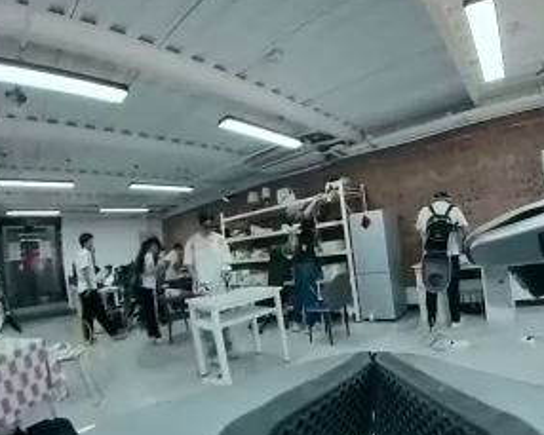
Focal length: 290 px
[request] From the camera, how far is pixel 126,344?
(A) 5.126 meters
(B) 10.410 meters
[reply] (A)
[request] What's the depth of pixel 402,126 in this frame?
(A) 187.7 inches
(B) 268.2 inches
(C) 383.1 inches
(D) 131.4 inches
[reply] (A)
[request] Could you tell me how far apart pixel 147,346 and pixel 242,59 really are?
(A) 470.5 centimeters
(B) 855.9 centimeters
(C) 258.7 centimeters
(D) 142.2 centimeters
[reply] (A)
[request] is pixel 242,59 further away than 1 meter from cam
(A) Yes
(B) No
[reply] (A)
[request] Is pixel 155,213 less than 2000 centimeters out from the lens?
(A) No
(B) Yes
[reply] (B)
